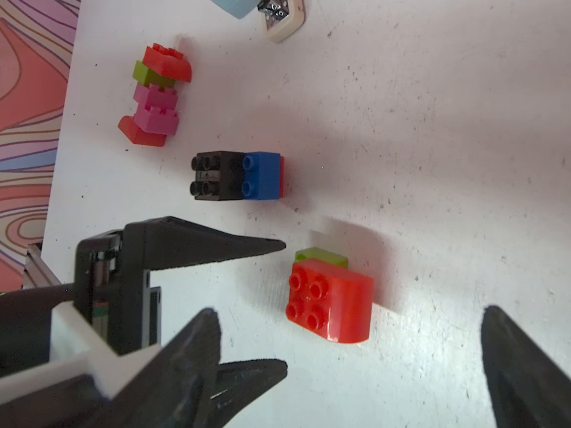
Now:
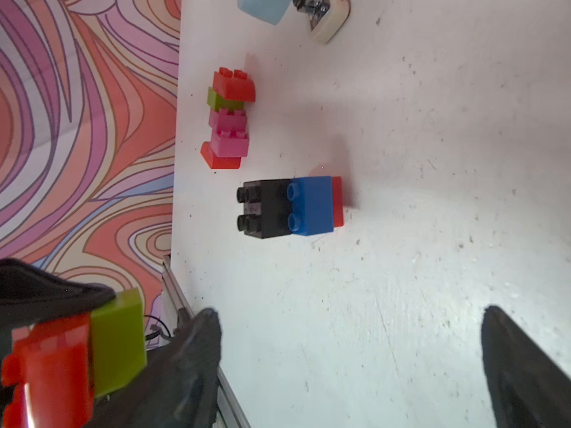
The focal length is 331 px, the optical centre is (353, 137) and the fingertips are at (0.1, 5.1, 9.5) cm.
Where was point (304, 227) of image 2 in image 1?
[256, 193]
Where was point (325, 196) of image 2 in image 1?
[275, 169]
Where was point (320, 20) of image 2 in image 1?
[277, 22]
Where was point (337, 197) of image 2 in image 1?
[282, 172]
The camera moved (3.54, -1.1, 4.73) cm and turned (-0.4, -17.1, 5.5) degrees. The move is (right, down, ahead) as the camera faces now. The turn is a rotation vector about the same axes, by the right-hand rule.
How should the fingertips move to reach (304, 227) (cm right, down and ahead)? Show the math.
In image 1: (256, 193)
Lens distortion: small
With the camera's turn undone = (256, 193) rotated by (0.4, 17.1, -5.5) degrees = (363, 193)
Shift in x = 363 − 304 = 59 px
Pixels from centre = 363 − 353 = 10 px
Depth = (focal length × move right − pixels from centre × move ahead) / shift = (331 × 3.54 − 10 × 4.73) / 59 = (1171.74 − 47.3) / 59 = 1124.44 / 59 = 19.1 cm
Right of the camera ≈ -2.8 cm
Down from the camera ≈ 4.8 cm
From the fingertips = (right, down, depth) − fingertips = (-2.8, 4.8, 19.1) − (0.1, 5.1, 9.5) = (-2.9, -0.3, 9.6) cm
Between the fingers? no
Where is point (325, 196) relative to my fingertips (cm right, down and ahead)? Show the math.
In image 1: (275, 169)
Lens distortion: small
With the camera's turn undone = (275, 169) rotated by (0.4, 17.1, -5.5) degrees = (378, 168)
Shift in x = 378 − 325 = 53 px
Pixels from centre = 378 − 353 = 25 px
Depth = (focal length × move right − pixels from centre × move ahead) / shift = (331 × 3.54 − 25 × 4.73) / 53 = (1171.74 − 118.25) / 53 = 1053.49 / 53 = 19.9 cm
Right of the camera ≈ -1.7 cm
Down from the camera ≈ 3.3 cm
From the fingertips = (right, down, depth) − fingertips = (-1.7, 3.3, 19.9) − (0.1, 5.1, 9.5) = (-1.8, -1.8, 10.4) cm
Between the fingers? no
